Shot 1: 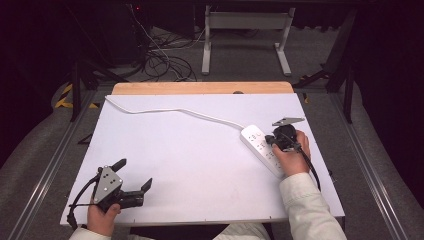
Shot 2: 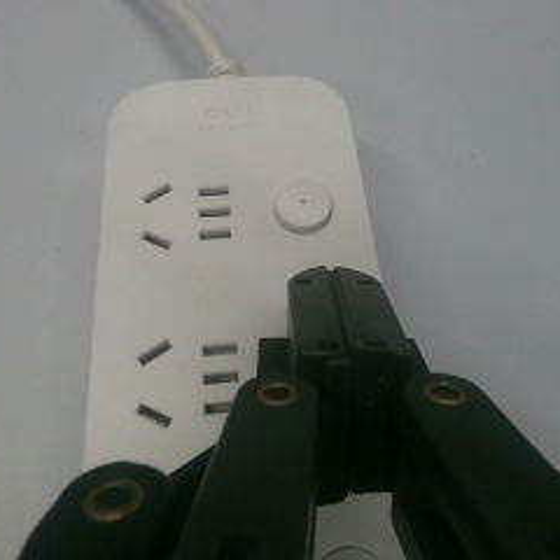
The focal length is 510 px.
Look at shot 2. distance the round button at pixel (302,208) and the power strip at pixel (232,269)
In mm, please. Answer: 23
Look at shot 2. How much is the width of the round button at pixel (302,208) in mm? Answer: 14
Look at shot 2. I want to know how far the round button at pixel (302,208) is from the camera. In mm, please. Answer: 124
